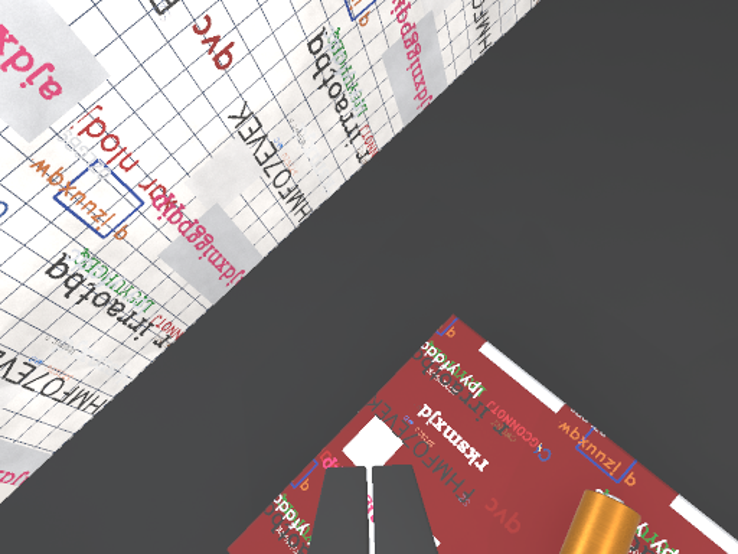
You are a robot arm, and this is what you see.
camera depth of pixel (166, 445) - 23 centimeters
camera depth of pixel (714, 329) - 20 centimeters
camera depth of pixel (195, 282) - 44 centimeters
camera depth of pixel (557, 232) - 23 centimeters
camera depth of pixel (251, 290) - 25 centimeters
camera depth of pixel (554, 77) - 26 centimeters
